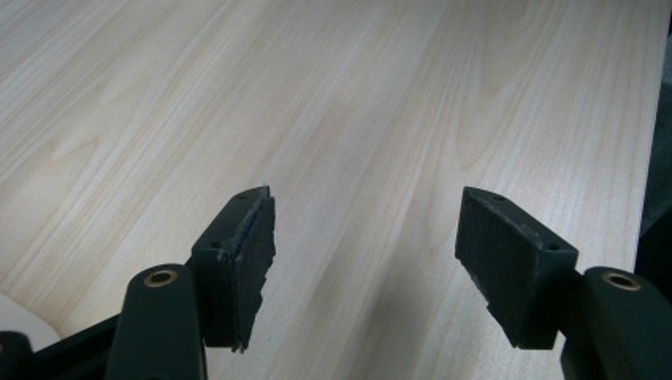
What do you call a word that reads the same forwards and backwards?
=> A palindrome
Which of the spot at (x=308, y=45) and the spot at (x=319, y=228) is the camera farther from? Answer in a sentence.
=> Comparing the spot at (x=319, y=228) and the spot at (x=308, y=45), the more distant object is the spot at (x=308, y=45).
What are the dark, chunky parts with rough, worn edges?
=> They are the gripper's two fingers.
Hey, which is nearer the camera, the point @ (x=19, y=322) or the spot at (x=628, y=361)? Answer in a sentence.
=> Of the point @ (x=19, y=322) and the spot at (x=628, y=361), the one in front from the camera's view is the spot at (x=628, y=361).
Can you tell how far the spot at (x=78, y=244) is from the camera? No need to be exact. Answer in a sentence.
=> Looking through the camera, the spot at (x=78, y=244) is about 15 cm away.
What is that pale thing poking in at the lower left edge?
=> It's a smooth, whitish object with a rounded corner, but too little of it shows to say what it is.
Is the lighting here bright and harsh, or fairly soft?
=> The lighting is fairly soft, with only faint, blurry shadows.
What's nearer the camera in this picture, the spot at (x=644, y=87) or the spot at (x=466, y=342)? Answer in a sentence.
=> Of the spot at (x=644, y=87) and the spot at (x=466, y=342), the one in front from the camera's view is the spot at (x=466, y=342).
